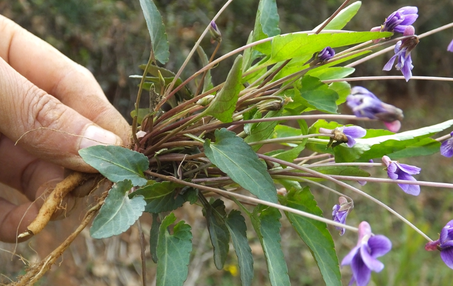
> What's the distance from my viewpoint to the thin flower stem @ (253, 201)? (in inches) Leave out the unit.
6
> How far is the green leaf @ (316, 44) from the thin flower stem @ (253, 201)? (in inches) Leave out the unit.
2
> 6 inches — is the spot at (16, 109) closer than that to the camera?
No.
